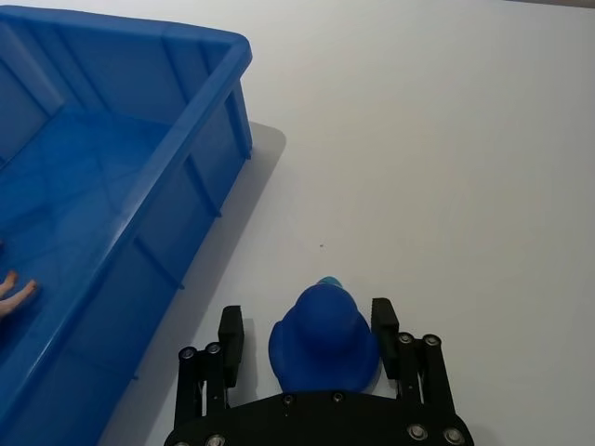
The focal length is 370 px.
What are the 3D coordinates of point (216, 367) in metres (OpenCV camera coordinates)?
(-0.031, 0.056, 0.142)

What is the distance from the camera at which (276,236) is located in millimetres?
209

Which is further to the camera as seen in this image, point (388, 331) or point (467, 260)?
point (467, 260)

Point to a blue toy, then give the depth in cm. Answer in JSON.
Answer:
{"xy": [324, 347], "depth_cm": 13.9}

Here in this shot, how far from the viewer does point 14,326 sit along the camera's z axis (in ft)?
0.62

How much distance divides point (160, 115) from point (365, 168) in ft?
0.48

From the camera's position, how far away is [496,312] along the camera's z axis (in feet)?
0.59

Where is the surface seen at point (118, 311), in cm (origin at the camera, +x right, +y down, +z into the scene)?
(-7.2, 3.6, 14.9)

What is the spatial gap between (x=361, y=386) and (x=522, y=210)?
142 mm

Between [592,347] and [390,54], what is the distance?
24.1 cm

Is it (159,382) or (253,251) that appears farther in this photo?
(253,251)

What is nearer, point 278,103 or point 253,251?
point 253,251

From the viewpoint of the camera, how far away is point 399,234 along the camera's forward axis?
0.21 m

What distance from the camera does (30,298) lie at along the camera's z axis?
196 mm

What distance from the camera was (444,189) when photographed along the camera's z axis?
221 millimetres

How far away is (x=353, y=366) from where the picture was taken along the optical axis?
5.90 inches

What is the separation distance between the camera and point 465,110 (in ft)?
0.84

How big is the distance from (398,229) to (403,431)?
0.12 m
